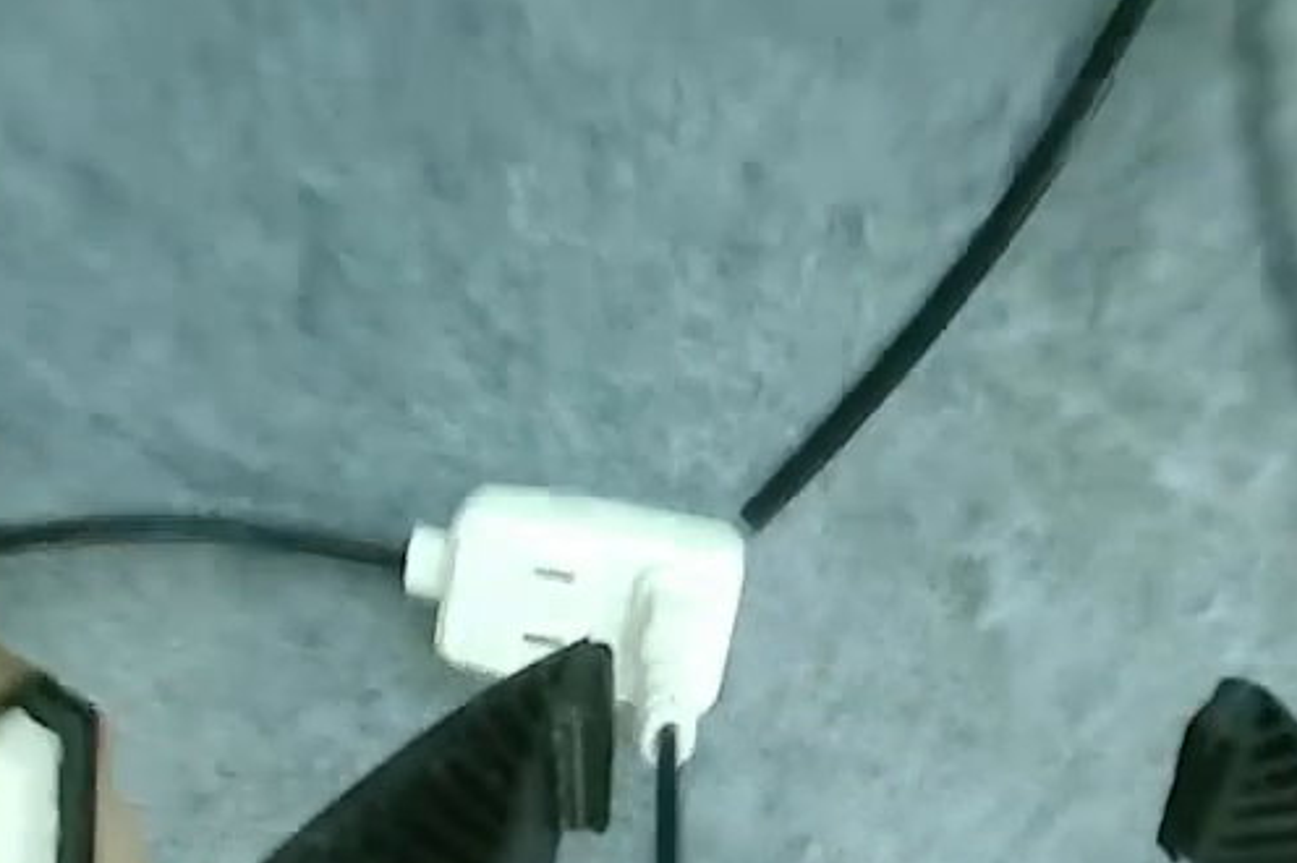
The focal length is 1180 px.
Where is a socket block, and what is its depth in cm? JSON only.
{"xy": [584, 589], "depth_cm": 19.8}
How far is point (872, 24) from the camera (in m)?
0.18
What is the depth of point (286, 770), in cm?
22.3
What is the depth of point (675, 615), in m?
0.20
